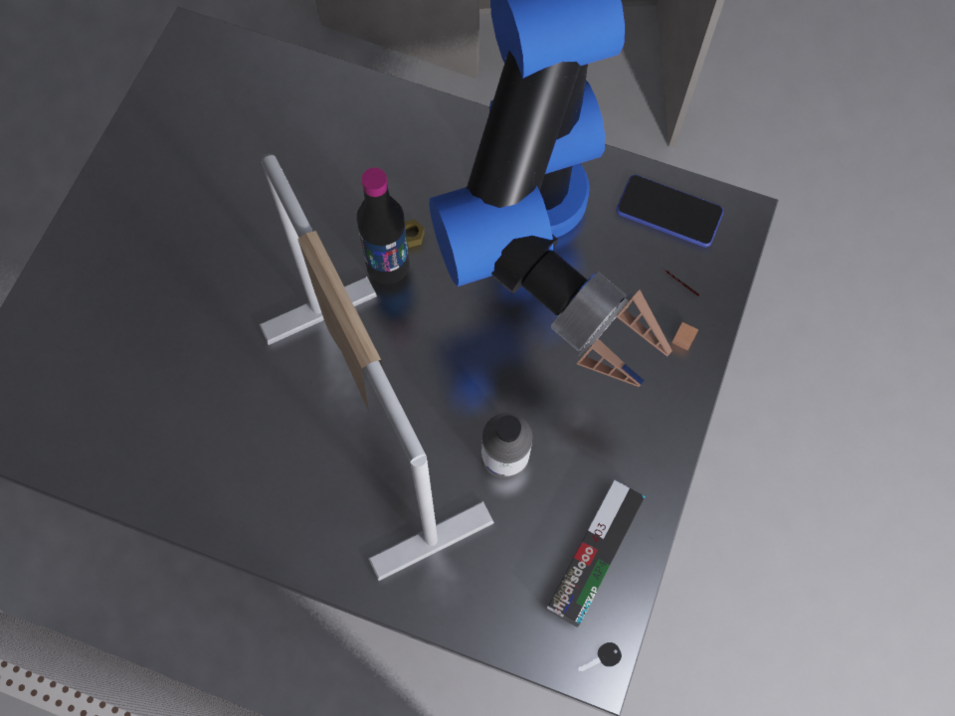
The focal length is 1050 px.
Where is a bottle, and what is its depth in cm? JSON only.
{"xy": [506, 445], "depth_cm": 125.6}
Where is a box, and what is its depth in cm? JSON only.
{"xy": [595, 554], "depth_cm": 128.1}
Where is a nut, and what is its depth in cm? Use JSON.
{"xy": [417, 228], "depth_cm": 146.6}
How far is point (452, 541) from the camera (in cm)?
130.9
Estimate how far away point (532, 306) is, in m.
1.438
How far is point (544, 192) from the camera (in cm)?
140.5
